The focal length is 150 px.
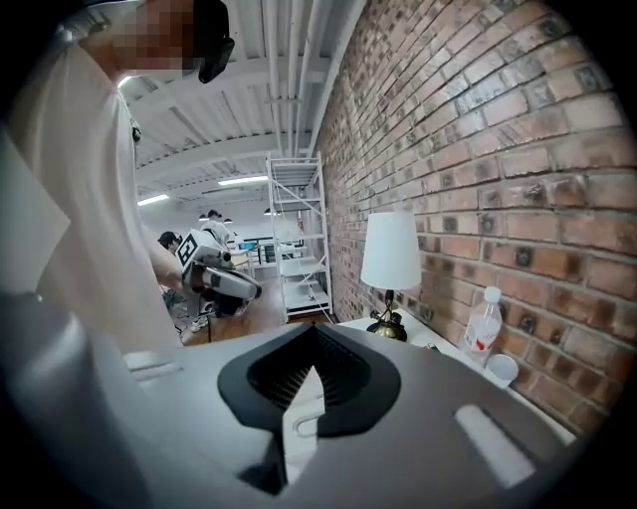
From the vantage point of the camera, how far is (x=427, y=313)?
1.405ft

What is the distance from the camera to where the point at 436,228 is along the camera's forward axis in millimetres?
384

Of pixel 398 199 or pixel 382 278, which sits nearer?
pixel 382 278

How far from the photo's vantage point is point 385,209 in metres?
0.641

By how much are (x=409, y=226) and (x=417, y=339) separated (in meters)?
0.356

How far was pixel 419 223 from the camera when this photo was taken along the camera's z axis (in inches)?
17.81

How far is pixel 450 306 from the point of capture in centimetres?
33.9

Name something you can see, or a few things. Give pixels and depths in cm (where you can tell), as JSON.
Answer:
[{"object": "red brick wall", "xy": [497, 119]}, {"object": "white-shade brass lamp", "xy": [390, 254], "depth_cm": 31.3}]

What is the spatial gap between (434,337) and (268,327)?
6.167ft

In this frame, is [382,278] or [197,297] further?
[382,278]

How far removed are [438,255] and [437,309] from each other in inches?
6.82

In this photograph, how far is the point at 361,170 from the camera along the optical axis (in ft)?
2.635

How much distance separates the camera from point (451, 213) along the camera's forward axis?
32.6 cm

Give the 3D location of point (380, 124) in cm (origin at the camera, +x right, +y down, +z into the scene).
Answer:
(28.6, -57.7, 53.9)

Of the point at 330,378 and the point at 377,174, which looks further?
the point at 377,174

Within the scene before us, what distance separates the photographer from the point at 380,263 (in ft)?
1.079

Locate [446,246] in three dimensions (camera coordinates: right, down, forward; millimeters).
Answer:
(369, -12, 356)

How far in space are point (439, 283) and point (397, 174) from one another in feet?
1.419
